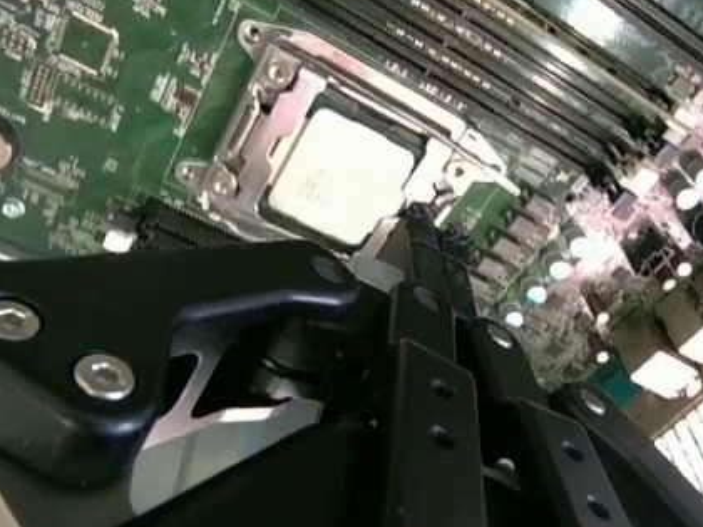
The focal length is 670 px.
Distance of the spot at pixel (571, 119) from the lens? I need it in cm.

Depth: 22.5 centimetres.

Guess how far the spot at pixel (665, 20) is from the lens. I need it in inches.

Around 7.9 inches.

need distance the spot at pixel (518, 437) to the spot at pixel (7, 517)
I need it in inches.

Best guess: 2.6 inches.

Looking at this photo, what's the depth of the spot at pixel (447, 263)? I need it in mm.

It's 147 millimetres away.

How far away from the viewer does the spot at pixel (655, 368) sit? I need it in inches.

It's roughly 10.0 inches from the lens.

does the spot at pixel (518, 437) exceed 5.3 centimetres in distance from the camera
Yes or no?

yes

